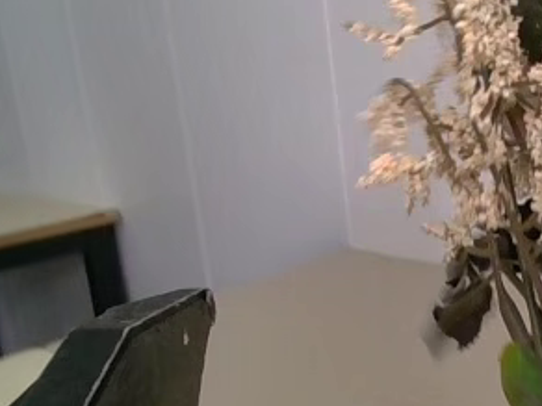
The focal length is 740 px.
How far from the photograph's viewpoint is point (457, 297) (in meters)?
0.184

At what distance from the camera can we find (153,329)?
8.3 cm

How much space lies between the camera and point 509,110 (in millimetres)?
146

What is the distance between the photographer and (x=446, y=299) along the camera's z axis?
190mm
